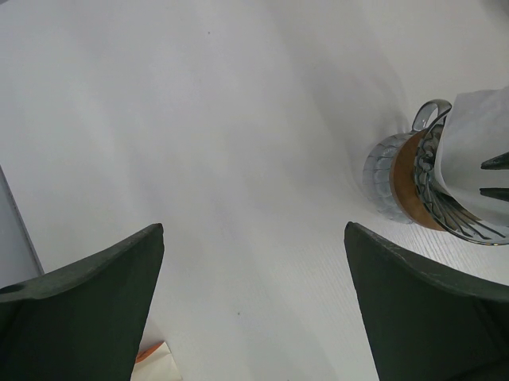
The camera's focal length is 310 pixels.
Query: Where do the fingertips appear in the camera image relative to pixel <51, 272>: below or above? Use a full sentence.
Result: The fingertips appear above pixel <51, 272> in the camera image.
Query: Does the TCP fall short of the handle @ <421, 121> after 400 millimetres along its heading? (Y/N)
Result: N
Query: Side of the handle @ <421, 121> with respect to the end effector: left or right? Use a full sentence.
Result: With the gripper as reference, the handle @ <421, 121> sits to the right.
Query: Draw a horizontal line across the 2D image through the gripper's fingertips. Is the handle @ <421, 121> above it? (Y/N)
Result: Y.
